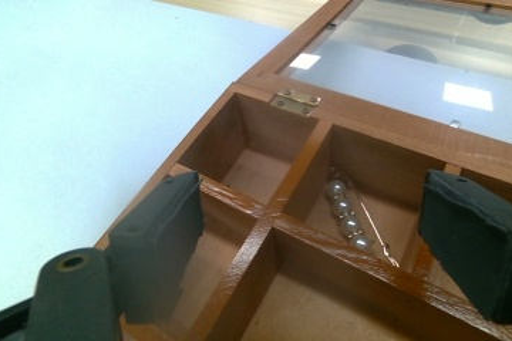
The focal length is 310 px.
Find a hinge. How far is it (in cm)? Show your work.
Position in the image: (296, 101)
Edge pixels: (275, 96), (315, 107)
Apparent size = √((315 - 275)² + (107 - 96)²) = 41 px
Actual size ≈ 2.4 cm
Depth = focal length · actual size / apparent size = 310 · 2.4 / 41 = 18.1 cm
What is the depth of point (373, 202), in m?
0.18
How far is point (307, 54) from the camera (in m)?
0.21
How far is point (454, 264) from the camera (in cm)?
8.2
